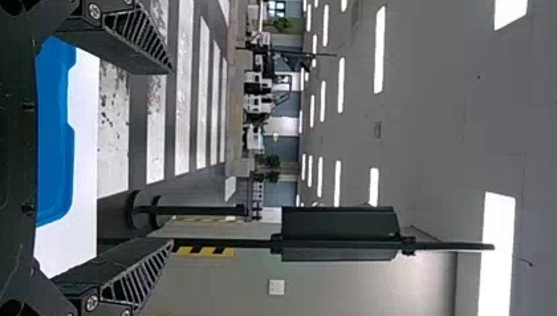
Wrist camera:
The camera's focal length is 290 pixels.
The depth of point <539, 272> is one hundred sixty-six centimetres.
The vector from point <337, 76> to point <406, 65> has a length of three hundred sixty-eight centimetres.
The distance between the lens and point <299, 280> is two hundred forty-one centimetres.
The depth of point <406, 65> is three hundred fifty-six centimetres.
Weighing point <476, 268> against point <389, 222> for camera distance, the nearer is point <389, 222>.
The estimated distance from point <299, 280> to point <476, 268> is one hundred thirty-eight centimetres.
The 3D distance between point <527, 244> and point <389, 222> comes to eighty-six centimetres.
